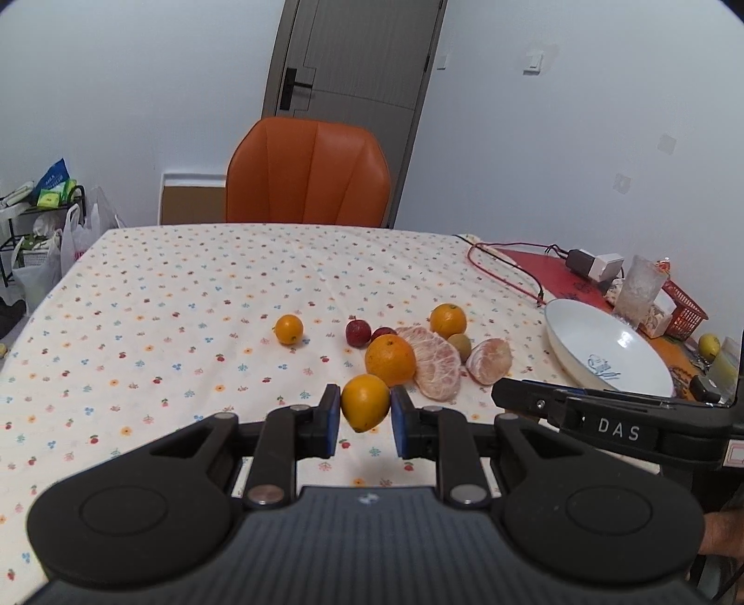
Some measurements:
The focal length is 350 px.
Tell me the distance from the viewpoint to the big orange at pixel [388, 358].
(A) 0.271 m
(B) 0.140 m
(A) 0.271 m
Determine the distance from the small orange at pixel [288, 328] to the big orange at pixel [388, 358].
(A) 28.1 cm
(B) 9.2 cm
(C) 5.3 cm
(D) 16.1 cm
(B) 9.2 cm
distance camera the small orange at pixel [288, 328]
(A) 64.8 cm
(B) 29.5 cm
(B) 29.5 cm
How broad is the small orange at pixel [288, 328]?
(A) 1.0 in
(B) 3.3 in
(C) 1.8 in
(A) 1.0 in
